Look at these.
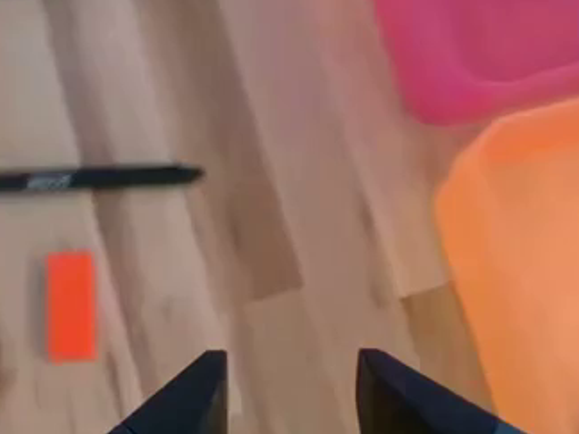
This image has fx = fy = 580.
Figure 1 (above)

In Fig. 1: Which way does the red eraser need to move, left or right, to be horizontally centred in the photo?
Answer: Right
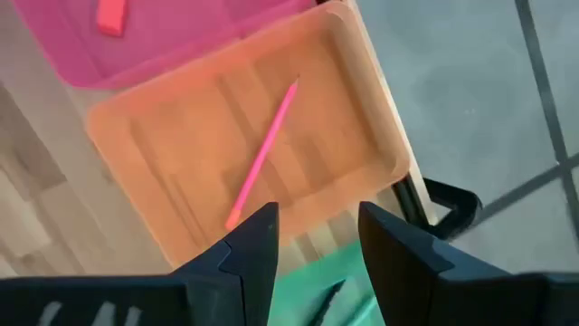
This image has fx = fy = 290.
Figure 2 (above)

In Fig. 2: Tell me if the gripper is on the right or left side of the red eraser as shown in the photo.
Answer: Right
